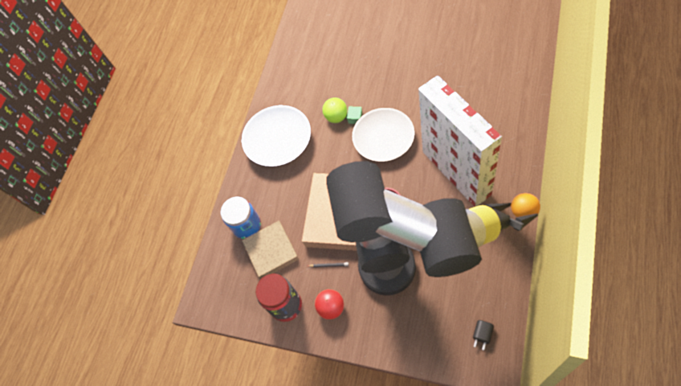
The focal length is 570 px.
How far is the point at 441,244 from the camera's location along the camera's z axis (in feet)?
3.31

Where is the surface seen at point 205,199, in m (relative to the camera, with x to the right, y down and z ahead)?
(-0.599, 0.030, 2.532)

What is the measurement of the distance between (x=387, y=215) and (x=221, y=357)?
145.2 cm

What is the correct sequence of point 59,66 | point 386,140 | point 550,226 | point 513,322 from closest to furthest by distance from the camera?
point 550,226, point 513,322, point 386,140, point 59,66

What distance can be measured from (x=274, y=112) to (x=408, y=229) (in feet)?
2.40

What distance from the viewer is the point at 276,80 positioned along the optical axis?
1703mm

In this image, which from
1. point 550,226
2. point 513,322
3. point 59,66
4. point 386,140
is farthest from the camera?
point 59,66

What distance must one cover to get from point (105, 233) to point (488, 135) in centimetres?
193.1

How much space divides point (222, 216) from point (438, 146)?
21.90 inches

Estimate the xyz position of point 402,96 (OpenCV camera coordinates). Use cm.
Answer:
(17.5, -27.1, 160.6)

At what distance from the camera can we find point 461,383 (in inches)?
49.19

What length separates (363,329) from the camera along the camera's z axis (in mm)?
1335

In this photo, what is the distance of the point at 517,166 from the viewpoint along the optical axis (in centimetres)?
145.5

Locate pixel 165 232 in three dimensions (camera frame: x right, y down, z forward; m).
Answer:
(-0.764, 0.170, 2.493)

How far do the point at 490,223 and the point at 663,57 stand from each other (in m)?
1.89

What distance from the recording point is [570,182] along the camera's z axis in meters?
0.93

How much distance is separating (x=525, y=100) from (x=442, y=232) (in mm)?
686

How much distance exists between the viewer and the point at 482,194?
1381mm

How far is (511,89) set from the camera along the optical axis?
155.7cm

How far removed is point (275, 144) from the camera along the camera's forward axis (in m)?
1.60

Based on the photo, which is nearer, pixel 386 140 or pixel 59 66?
pixel 386 140

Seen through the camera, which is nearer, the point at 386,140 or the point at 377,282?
the point at 377,282
